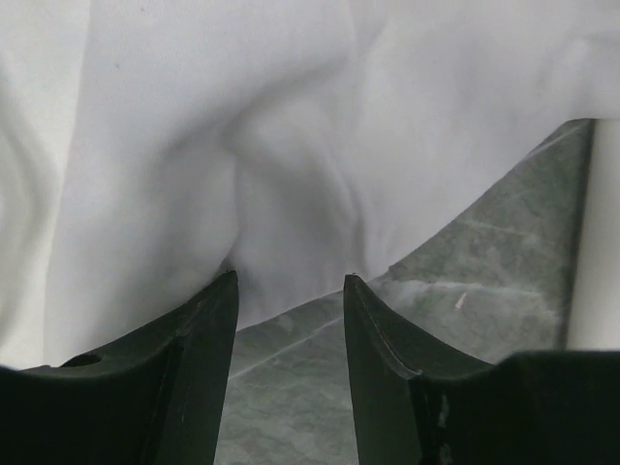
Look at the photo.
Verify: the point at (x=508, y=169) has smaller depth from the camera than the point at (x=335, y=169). no
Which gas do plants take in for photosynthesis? Carbon dioxide
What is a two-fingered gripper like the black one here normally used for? It's used to grasp and hold objects so they can be picked up or moved.
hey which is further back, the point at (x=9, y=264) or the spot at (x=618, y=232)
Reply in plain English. The spot at (x=618, y=232) is further.
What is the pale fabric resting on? It's lying on a grey, marble-look surface with lighter veins.
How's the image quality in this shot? It's fairly soft and dim, with little fine detail showing.
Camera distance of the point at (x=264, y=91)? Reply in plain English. Roughly 5.1 inches from the viewpoint.
